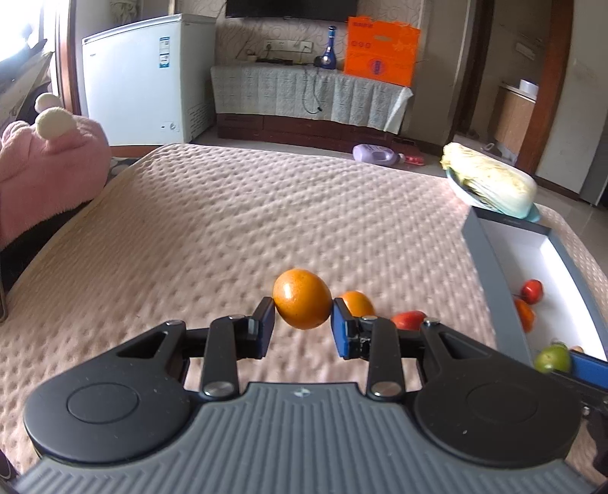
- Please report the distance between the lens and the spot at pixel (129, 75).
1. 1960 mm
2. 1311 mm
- 2
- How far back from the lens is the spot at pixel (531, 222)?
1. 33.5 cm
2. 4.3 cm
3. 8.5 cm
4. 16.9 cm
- 1
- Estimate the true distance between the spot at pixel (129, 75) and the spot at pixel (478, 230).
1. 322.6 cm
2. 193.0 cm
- 2
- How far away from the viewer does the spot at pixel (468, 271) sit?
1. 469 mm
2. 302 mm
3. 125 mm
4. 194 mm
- 2
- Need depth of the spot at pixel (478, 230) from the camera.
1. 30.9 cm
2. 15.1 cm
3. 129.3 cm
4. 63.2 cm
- 1
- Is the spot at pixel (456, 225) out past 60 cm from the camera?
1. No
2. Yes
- 1
